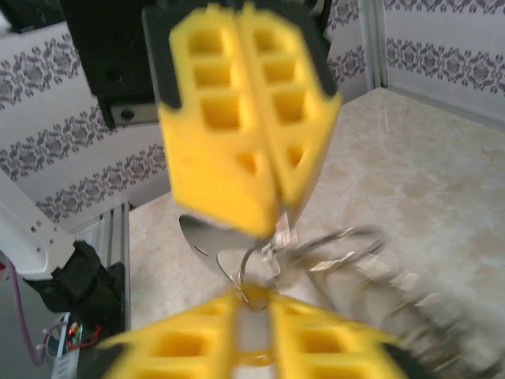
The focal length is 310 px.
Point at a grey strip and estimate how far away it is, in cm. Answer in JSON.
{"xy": [27, 157], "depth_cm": 65.3}
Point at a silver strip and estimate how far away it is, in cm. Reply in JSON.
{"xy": [125, 114], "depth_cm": 13.9}
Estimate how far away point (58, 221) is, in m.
0.747
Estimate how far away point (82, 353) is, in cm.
46.6
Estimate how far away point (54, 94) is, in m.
0.613
